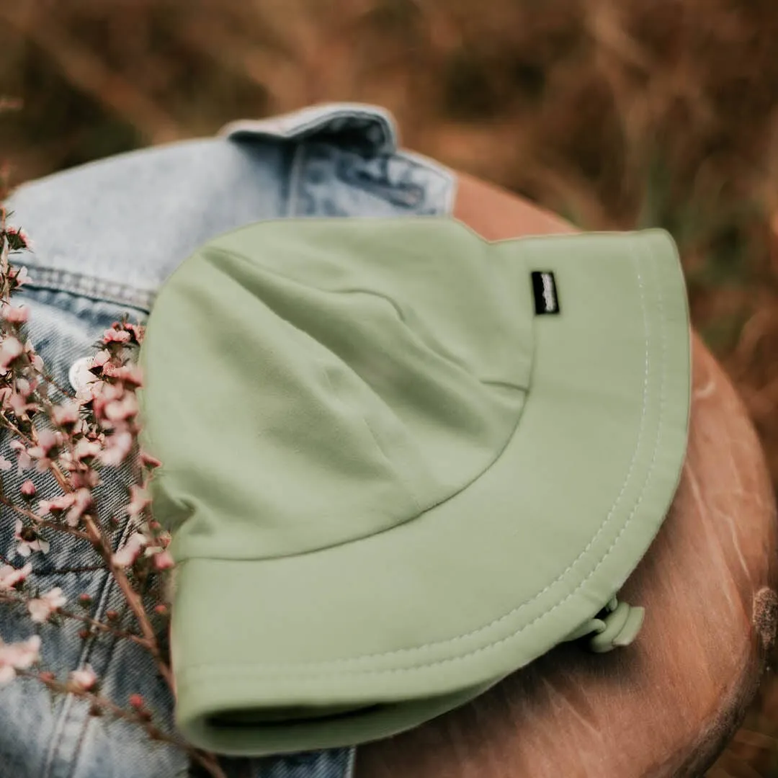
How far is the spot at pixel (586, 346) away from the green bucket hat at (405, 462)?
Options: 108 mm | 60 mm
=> 108 mm
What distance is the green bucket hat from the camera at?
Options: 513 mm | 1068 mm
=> 513 mm
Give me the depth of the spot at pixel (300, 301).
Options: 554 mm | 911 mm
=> 554 mm
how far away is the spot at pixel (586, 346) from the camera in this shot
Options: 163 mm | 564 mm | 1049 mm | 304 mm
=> 564 mm
